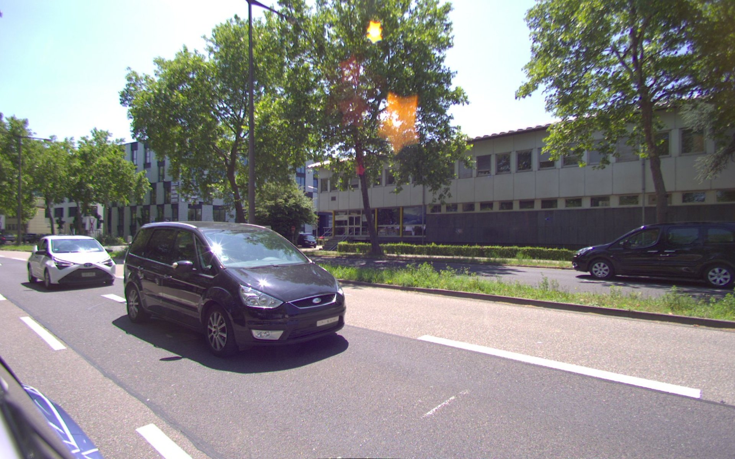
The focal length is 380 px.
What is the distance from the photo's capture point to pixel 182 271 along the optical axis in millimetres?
5355

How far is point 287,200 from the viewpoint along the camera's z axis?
4566 cm

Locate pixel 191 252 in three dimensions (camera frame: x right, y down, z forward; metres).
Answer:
(-2.38, 0.33, 5.34)

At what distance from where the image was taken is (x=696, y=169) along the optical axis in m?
20.6

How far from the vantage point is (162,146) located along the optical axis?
2776 centimetres

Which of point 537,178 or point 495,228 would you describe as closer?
point 537,178

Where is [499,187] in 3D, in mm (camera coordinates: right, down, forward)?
(10098, -2876, 27929)

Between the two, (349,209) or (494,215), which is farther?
(349,209)

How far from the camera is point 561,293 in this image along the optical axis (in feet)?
26.9

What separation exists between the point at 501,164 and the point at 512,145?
4190 millimetres

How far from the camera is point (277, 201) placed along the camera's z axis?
43622 mm

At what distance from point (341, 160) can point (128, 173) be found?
39744mm

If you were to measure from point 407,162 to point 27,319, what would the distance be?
15.9 metres

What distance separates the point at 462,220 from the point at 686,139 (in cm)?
1450

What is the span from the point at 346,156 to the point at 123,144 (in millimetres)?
50949

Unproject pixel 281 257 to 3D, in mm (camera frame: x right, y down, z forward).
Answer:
(-1318, 464, 6237)

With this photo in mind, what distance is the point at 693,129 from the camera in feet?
73.1

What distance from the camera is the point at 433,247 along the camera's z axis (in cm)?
2634

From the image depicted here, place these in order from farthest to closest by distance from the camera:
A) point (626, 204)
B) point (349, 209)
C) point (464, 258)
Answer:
point (349, 209), point (626, 204), point (464, 258)

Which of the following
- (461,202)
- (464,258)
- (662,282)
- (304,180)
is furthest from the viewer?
(304,180)

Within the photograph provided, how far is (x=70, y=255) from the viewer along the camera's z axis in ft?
37.4

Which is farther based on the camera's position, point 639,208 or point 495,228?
point 495,228

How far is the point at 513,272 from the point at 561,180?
1396 centimetres
